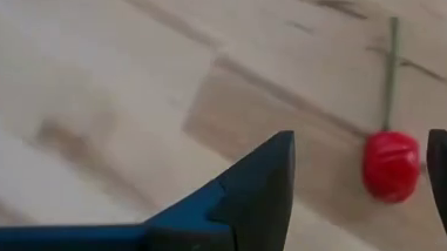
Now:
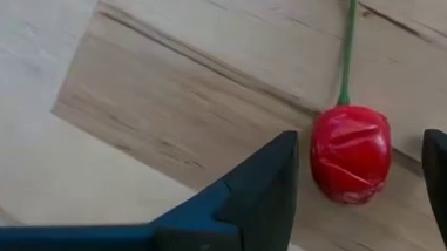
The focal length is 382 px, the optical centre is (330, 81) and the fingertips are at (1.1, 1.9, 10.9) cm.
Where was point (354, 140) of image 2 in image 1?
[394, 156]
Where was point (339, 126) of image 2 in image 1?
[383, 145]
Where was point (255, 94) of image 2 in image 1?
[323, 121]
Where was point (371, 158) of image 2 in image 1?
[406, 170]
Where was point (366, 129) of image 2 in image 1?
[403, 148]
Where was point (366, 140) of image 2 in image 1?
[403, 156]
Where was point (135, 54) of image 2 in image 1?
[242, 92]
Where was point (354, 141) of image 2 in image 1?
[394, 156]
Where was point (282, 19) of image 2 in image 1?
[342, 68]
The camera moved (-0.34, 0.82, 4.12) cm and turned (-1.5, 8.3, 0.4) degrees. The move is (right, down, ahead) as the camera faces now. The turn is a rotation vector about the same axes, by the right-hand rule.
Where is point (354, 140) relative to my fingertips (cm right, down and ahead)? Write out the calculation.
Match in image 1: (394, 156)
Lens distortion: small
With the camera's turn undone = (394, 156) rotated by (1.5, -8.3, -0.4) degrees = (338, 144)
Shift in x = 338 − 354 = -16 px
Pixels from centre = 338 − 330 = 8 px
Depth = (focal length × move right − pixels from centre × move ahead) ÷ shift = (382 × (-0.34) − 8 × 4.12) ÷ (-16) = (-129.88 − 32.96) ÷ (-16) = -162.84 ÷ (-16) = 10.2 cm
Right of the camera = (x − centre x) × depth ÷ focal length = (354 − 330) × 10.2 ÷ 382 = 0.6 cm
Down from the camera = (y − centre y) × depth ÷ focal length = (140 − 81) × 10.2 ÷ 382 = 1.6 cm
Offset = (right, down, depth) − fingertips = (0.6, 1.6, 10.2) − (1.1, 1.9, 10.9) = (-0.5, -0.3, -0.7) cm
Between the fingers? yes
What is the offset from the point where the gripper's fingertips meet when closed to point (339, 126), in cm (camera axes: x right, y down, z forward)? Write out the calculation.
Match in image 1: (383, 145)
Lens distortion: small, but the point shifts too little to triangulate reliably
Estimated depth ≈ 10.0 cm
Right of the camera = (x − centre x) × depth ÷ focal length = (339 − 330) × 10.0 ÷ 382 = 0.2 cm
Down from the camera = (y − centre y) × depth ÷ focal length = (126 − 81) × 10.0 ÷ 382 = 1.2 cm
Offset = (right, down, depth) − fingertips = (0.2, 1.2, 10.0) − (1.1, 1.9, 10.9) = (-0.9, -0.7, -0.9) cm
Between the fingers? yes
